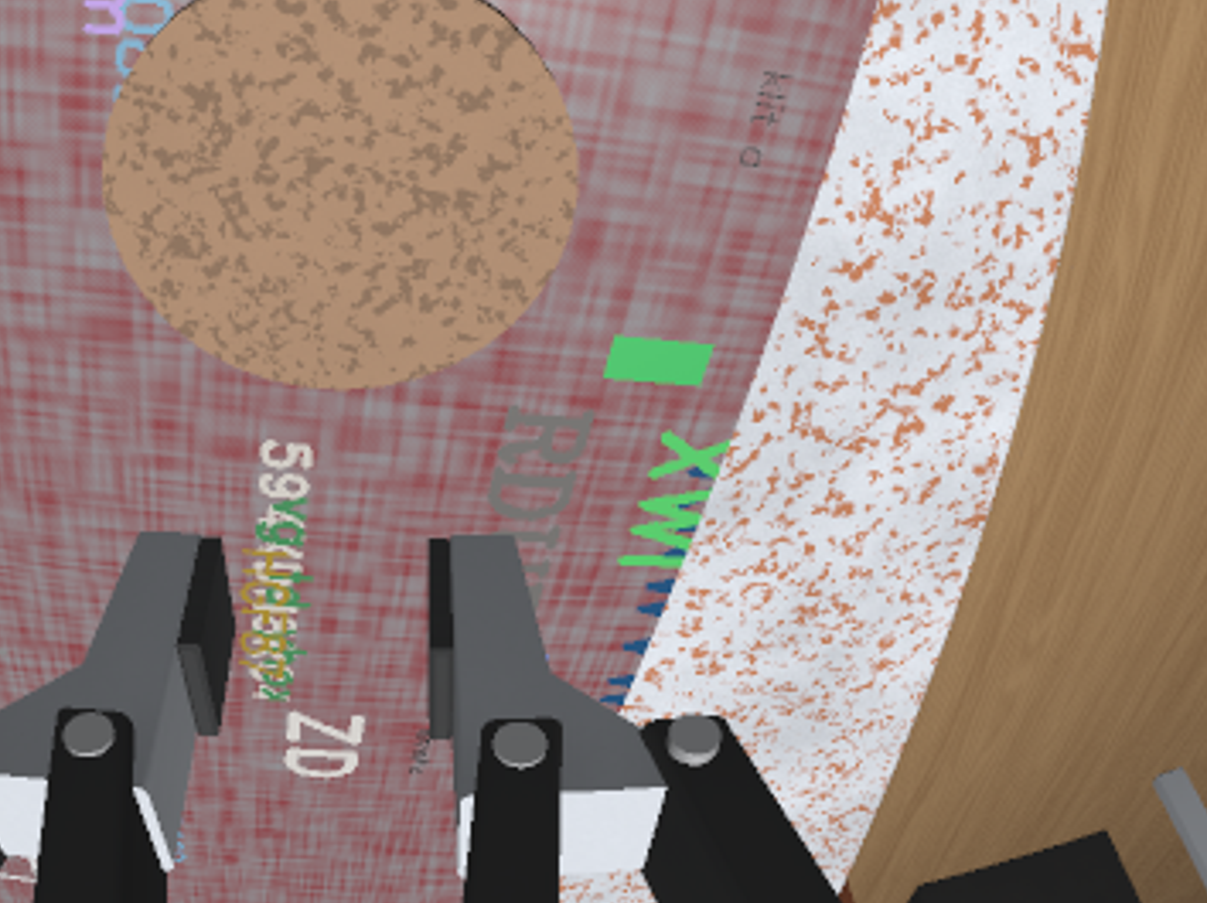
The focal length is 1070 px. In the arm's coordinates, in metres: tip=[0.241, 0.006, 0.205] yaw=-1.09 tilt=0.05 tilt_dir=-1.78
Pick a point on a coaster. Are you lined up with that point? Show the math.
Coaster: pixel (339, 172)
Spot straight below the gripper: (345, 172)
Error right in the picture ~ -0.001 m
Error up in the picture ~ 0.000 m
Picture right, in the arm's axes = (cos(yaw), sin(yaw)) = (cos(-1.09), sin(-1.09)) = (0.462, -0.887)
Picture up, in the arm's axes = (-sin(yaw), cos(yaw)) = (0.887, 0.462)
Move = error right * picture right + error up * picture up = -0.001 * (0.462, -0.887) + 0.000 * (0.887, 0.462) = (0.000, 0.001) m
Target = tip + move = (0.241, 0.006) + (0.000, 0.001) = (0.241, 0.007) m
Distance to move = sqrt(0.000**2 + 0.001**2) = 0.001 m
Lined up (within 0.02 m)? 0.001 < 0.02, so yes
